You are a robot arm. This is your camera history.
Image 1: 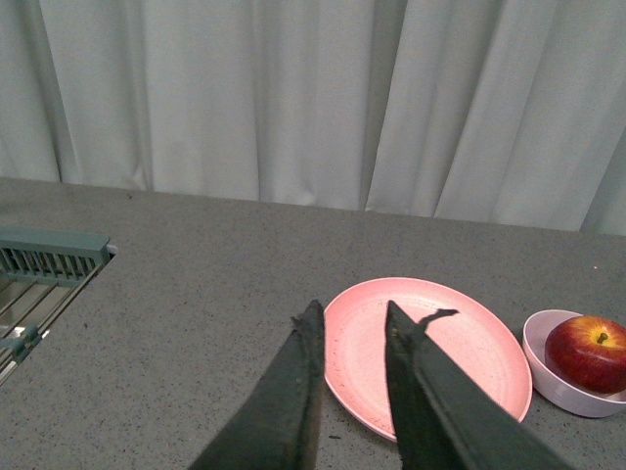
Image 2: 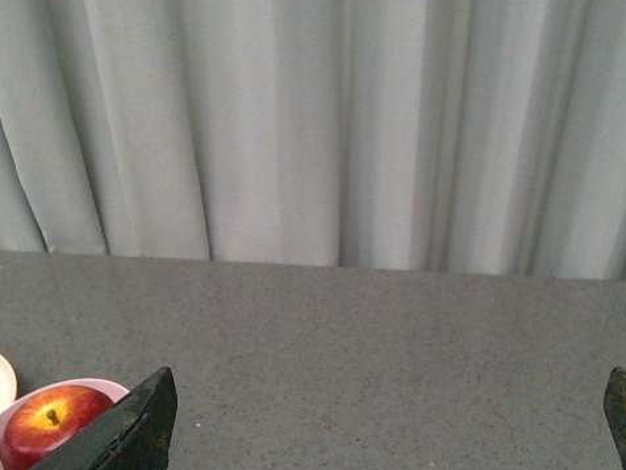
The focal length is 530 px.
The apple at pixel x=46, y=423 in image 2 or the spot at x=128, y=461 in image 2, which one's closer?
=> The spot at x=128, y=461 in image 2
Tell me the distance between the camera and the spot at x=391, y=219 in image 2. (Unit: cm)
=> Approximately 66.6 centimeters
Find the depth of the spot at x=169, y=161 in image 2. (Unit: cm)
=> Approximately 63.5 centimeters
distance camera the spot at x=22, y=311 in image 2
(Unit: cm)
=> Approximately 61.7 centimeters
